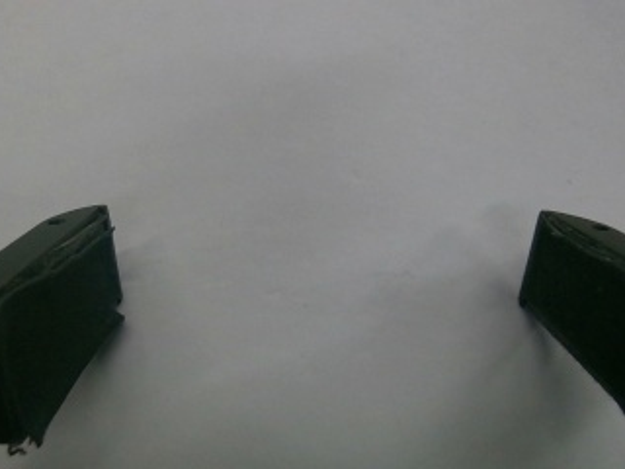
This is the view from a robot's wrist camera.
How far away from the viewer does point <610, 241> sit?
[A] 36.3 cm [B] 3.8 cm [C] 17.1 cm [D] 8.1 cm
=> D
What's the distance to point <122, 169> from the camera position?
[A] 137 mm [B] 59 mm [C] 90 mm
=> A
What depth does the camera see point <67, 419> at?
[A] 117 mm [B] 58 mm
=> A
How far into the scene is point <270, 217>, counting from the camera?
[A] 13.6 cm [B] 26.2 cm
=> A
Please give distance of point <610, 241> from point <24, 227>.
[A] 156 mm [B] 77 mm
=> A
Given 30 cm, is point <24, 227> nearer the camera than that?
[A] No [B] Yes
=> B
